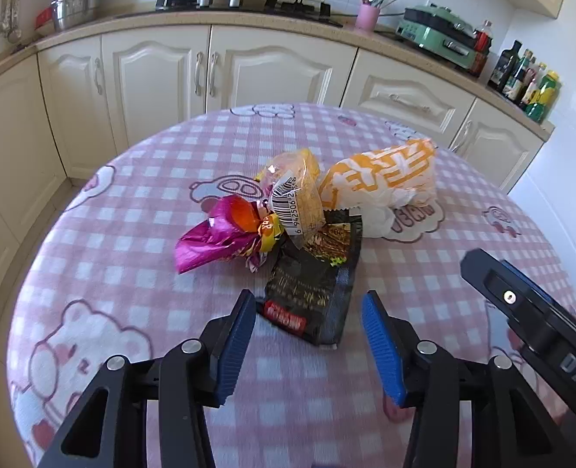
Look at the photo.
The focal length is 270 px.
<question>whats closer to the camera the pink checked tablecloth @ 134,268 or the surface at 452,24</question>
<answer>the pink checked tablecloth @ 134,268</answer>
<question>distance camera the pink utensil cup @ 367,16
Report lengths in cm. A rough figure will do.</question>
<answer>77 cm</answer>
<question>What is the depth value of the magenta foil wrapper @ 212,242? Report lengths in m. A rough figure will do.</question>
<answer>0.14 m</answer>
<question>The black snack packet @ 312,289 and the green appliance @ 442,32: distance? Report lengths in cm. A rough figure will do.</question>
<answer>93 cm</answer>
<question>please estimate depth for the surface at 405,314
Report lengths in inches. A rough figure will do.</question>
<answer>6 in</answer>
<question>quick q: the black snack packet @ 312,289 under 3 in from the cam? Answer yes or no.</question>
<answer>no</answer>
